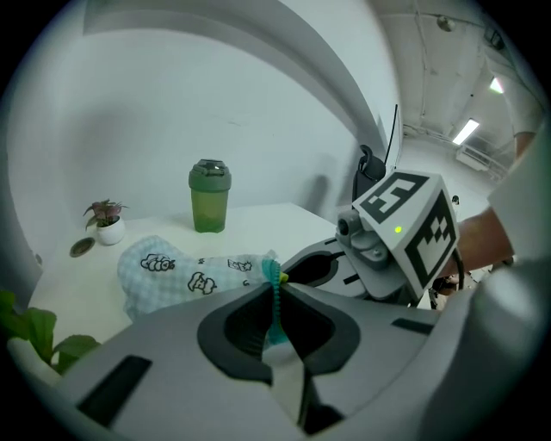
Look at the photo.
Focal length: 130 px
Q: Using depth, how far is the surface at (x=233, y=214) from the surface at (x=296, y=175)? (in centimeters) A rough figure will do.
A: It's about 44 cm.
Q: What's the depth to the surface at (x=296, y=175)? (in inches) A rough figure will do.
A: 27 in from the camera.
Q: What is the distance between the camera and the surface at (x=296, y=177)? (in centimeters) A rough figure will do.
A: The depth is 69 cm.
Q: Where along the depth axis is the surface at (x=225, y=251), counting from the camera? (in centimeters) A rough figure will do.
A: Roughly 24 cm from the viewpoint.
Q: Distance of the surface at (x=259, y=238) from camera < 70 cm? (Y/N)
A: Y
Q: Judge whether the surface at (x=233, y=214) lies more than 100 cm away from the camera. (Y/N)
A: N
